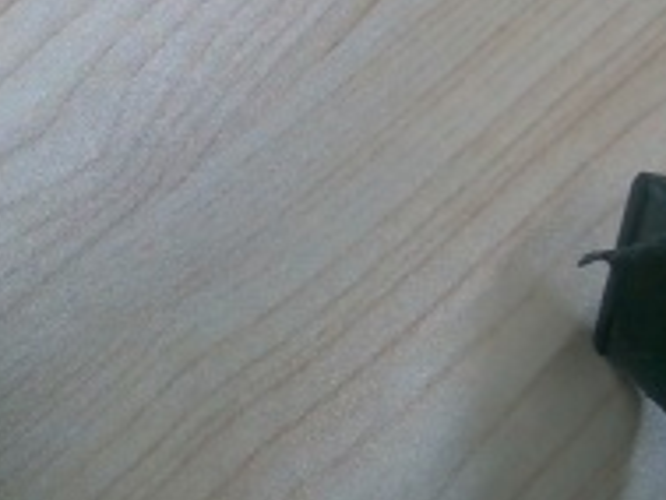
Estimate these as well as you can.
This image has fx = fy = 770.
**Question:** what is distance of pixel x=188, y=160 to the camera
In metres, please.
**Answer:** 0.104 m

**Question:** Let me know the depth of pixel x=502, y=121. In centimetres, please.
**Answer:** 11.6 cm

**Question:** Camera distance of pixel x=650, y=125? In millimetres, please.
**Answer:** 121 mm

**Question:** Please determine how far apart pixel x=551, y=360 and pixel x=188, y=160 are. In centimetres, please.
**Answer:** 5.4 cm

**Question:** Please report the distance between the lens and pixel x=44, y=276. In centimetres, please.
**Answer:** 9.5 cm

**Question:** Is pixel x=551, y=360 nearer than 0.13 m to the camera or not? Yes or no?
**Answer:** Yes

